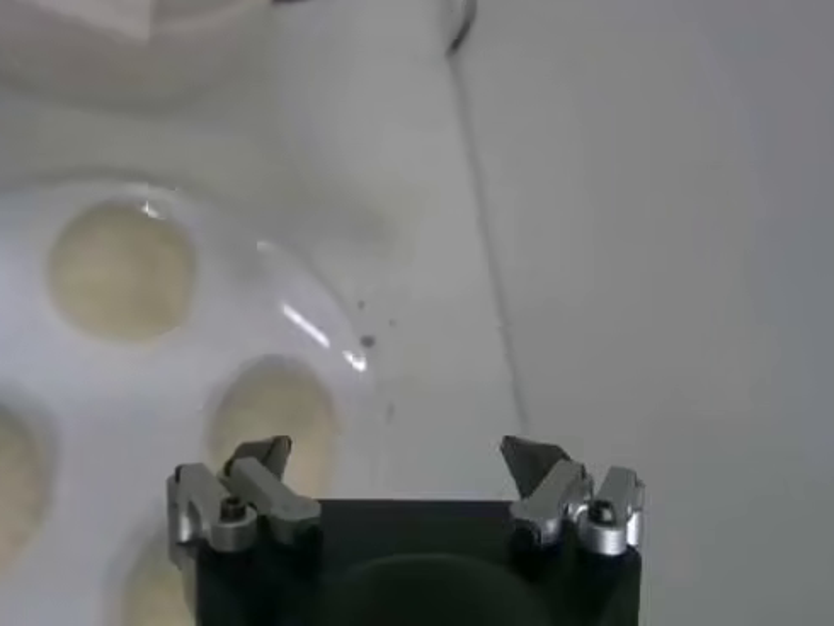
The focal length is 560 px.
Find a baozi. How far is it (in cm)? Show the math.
Pixel: (123, 269)
Endpoints: (112, 340), (132, 200)
Size in pixels = √((132 − 112)² + (340 − 200)²) = 141 px
True size ≈ 8.2 cm
Distance from the camera = focal length × true size ÷ size in pixels = 560 × 8.2 ÷ 141 = 32.6 cm
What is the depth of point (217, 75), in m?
0.38
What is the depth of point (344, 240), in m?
0.40
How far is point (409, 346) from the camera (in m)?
0.41
